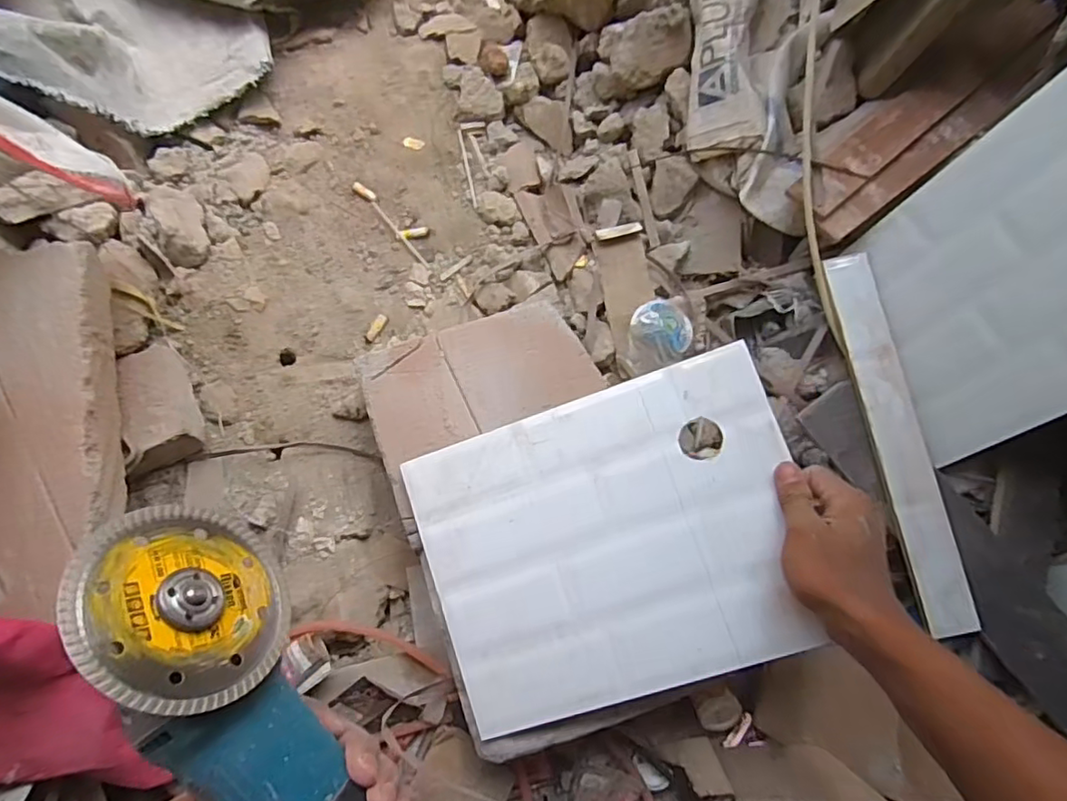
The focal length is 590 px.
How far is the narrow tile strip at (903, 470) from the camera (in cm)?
60.5
